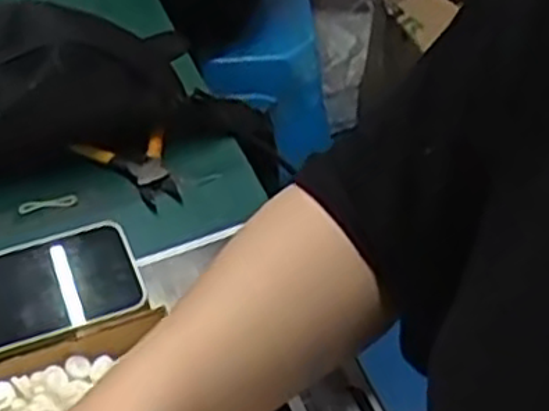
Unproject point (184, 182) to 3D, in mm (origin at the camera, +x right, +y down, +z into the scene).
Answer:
(-64, -16, 594)

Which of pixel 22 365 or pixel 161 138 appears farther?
pixel 161 138

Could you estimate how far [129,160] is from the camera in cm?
60.1

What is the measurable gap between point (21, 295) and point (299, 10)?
28.28 inches

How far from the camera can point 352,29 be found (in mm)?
1488

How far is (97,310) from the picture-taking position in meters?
0.516

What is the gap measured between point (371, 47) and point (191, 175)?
0.906 meters

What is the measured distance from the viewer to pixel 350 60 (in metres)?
1.485

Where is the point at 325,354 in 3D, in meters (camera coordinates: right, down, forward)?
(0.025, 0.074, 0.424)

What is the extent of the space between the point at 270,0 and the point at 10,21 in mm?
573

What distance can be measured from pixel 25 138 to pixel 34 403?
0.206m

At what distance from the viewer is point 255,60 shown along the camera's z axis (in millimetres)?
1079

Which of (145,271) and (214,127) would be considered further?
(214,127)

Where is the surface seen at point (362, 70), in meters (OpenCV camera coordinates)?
(0.154, -0.240, 1.503)

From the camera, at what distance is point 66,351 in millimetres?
451

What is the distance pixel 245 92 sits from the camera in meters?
1.067

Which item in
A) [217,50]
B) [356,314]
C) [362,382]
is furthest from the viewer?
[217,50]

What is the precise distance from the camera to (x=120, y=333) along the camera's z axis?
457 mm

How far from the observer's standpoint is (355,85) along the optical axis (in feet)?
5.002

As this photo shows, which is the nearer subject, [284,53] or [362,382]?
[362,382]

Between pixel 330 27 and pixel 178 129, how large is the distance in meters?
0.920

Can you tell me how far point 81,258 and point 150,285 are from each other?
49mm

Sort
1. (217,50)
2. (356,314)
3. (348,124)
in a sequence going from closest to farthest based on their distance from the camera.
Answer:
(356,314)
(217,50)
(348,124)
